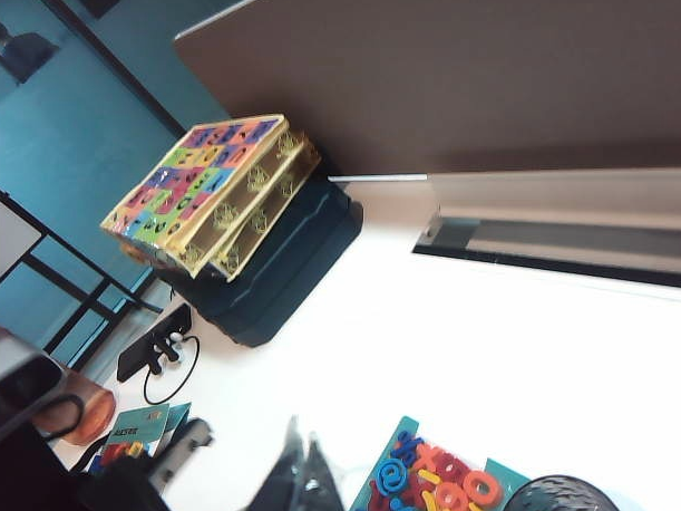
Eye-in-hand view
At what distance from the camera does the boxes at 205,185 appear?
748 millimetres
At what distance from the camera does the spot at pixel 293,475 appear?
84 millimetres
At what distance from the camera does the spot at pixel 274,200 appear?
776 millimetres
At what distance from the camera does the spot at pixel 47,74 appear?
2758 millimetres
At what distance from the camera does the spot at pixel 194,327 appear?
900 millimetres
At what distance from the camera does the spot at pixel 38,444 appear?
226 millimetres
